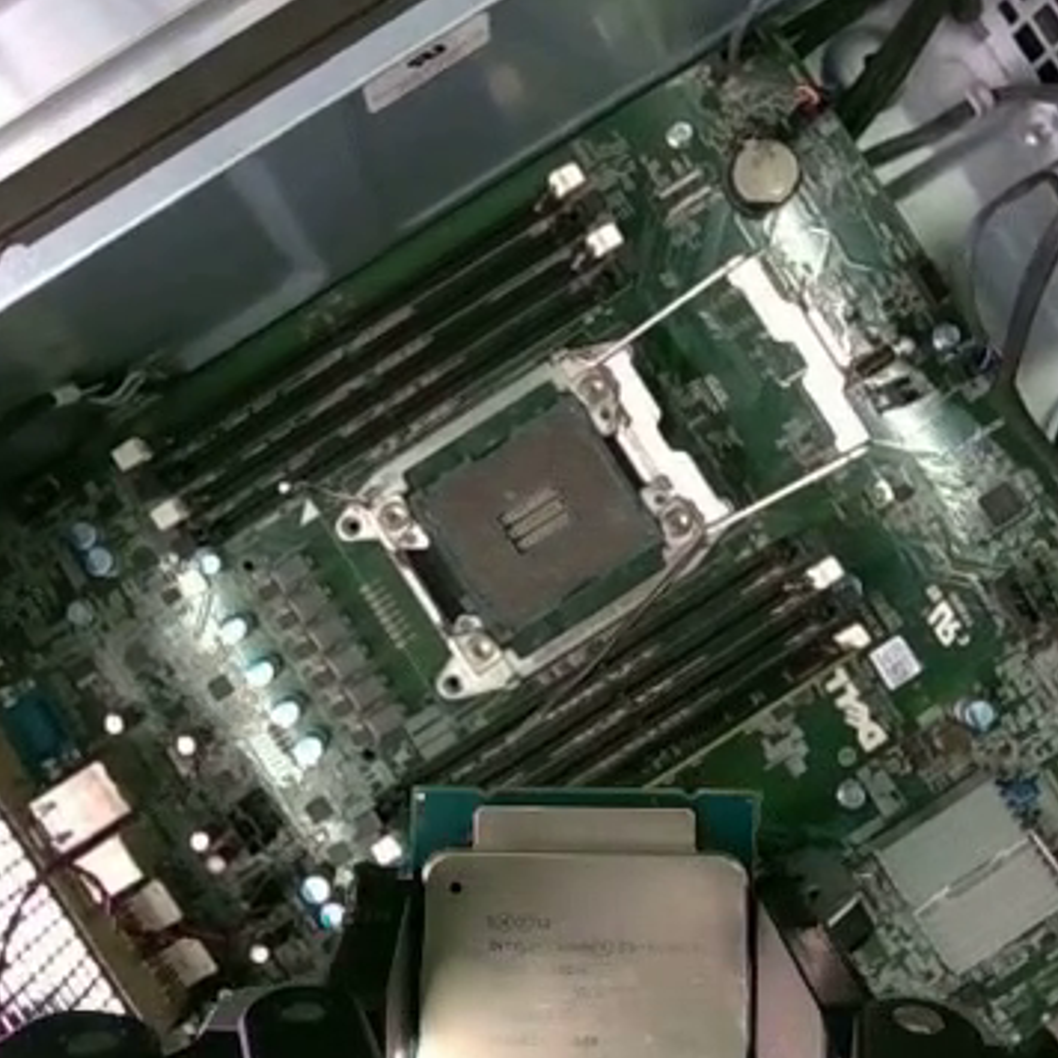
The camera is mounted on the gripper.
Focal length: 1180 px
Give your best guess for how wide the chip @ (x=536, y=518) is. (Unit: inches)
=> around 2.5in
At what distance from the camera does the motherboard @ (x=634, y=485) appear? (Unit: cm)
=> around 35.0cm
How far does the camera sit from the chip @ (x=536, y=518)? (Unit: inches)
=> around 13.8in
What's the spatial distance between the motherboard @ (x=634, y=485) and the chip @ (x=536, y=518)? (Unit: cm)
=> around 3.1cm
